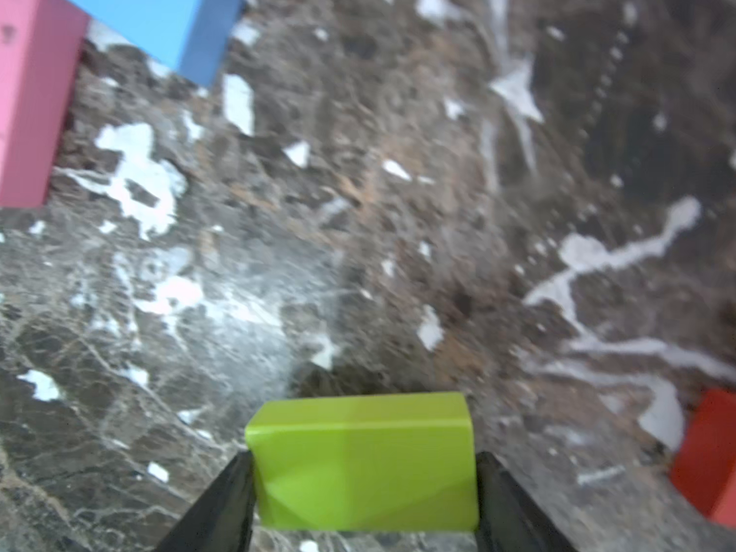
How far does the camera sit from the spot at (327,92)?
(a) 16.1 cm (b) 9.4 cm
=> (b) 9.4 cm
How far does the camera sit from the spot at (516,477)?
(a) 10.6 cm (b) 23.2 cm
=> (a) 10.6 cm
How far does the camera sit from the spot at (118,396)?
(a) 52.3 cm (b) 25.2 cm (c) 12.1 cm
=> (c) 12.1 cm
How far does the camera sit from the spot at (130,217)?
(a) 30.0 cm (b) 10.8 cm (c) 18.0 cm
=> (b) 10.8 cm
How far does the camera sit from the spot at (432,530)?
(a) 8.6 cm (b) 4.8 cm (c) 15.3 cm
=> (a) 8.6 cm
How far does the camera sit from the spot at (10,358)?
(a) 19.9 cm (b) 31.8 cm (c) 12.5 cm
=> (c) 12.5 cm
